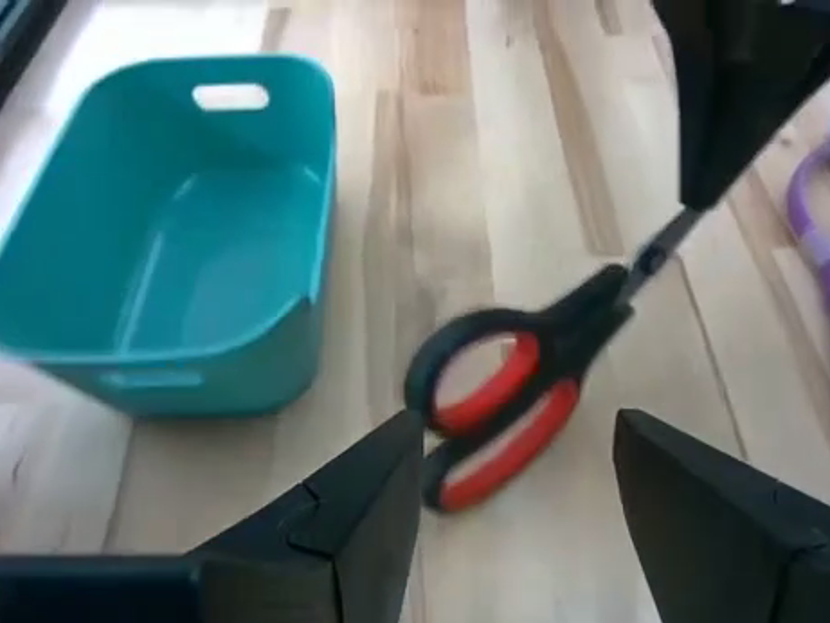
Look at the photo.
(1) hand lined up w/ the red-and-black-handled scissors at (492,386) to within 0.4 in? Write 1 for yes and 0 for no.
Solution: 0
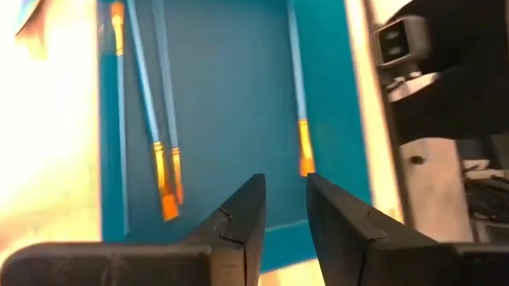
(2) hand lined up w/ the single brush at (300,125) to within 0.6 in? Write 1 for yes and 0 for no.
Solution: 0
